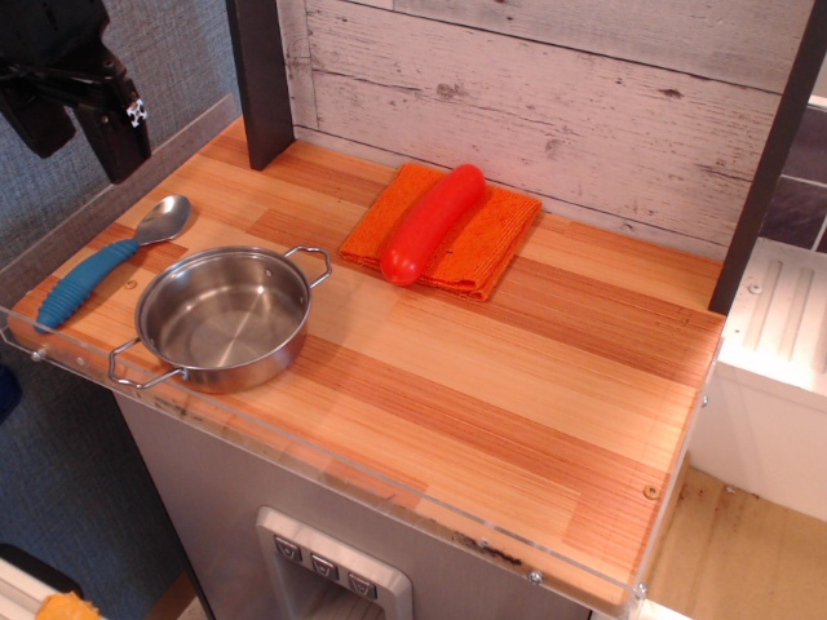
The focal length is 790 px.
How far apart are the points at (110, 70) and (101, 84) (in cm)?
1.6
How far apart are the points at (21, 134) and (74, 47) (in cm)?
7.2
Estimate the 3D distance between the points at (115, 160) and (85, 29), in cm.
6.3
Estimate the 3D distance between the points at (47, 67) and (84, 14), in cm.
3.3
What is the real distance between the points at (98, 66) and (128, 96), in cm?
1.9
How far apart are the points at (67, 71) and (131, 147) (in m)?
0.053
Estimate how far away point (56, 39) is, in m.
0.363
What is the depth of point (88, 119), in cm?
36.8
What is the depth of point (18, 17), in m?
0.343
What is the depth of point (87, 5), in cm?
37.2
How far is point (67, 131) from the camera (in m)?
0.434
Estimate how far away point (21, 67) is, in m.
0.365
